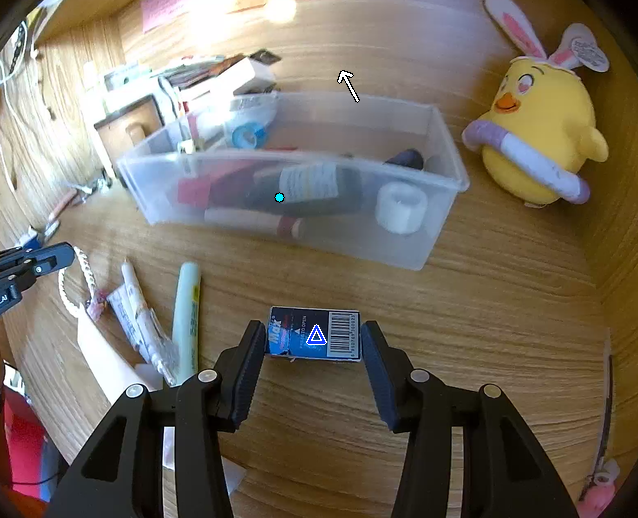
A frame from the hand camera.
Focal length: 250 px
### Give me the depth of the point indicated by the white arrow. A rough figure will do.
about 287 mm

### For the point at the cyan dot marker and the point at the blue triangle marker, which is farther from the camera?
the point at the cyan dot marker

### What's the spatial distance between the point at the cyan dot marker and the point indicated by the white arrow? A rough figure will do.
about 272 mm

